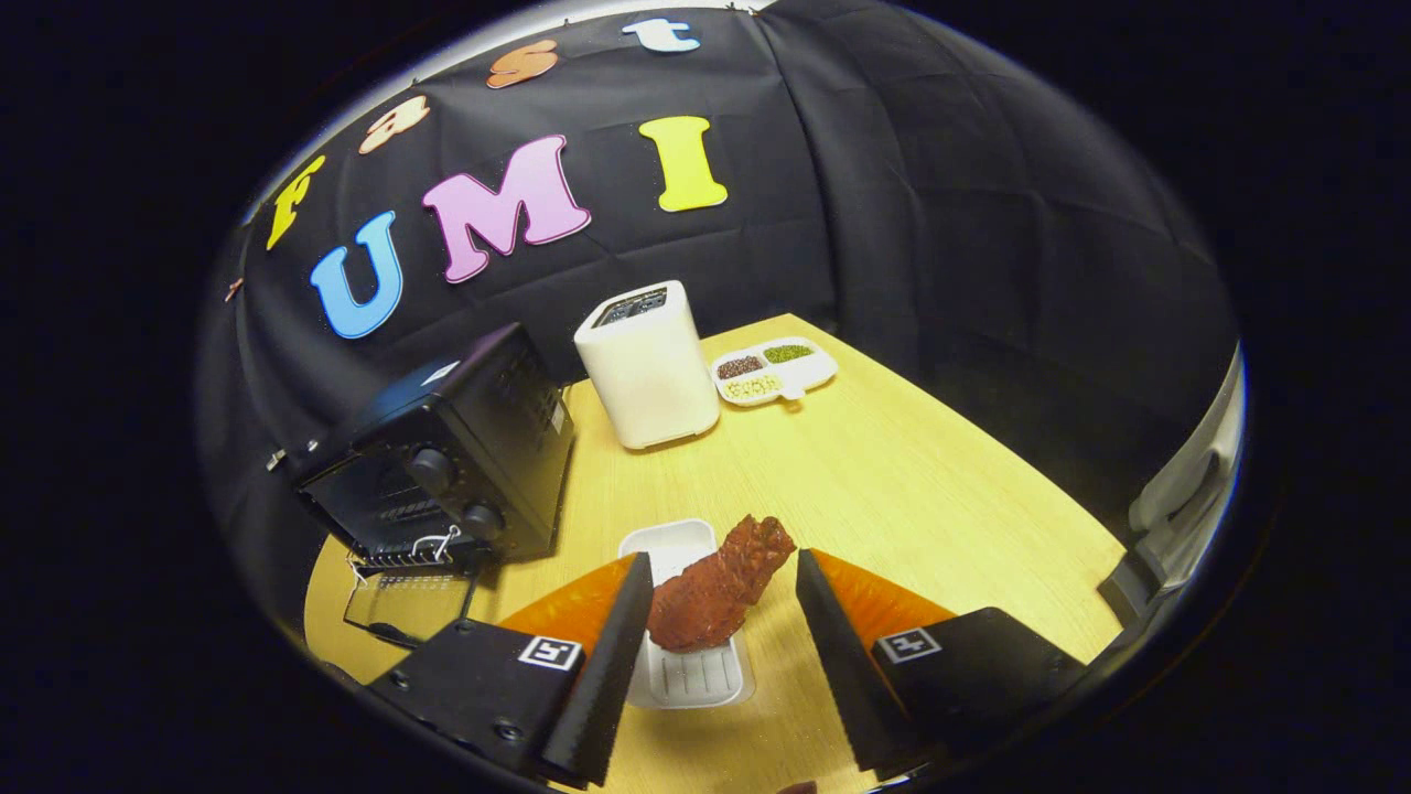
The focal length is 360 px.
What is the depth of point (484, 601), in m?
0.230
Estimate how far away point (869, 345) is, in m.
0.955
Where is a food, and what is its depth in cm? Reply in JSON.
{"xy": [702, 599], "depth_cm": 15.6}
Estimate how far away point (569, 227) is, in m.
0.634
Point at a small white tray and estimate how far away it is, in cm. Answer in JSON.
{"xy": [702, 679], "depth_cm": 14.5}
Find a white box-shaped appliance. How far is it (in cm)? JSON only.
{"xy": [639, 343], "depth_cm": 31.2}
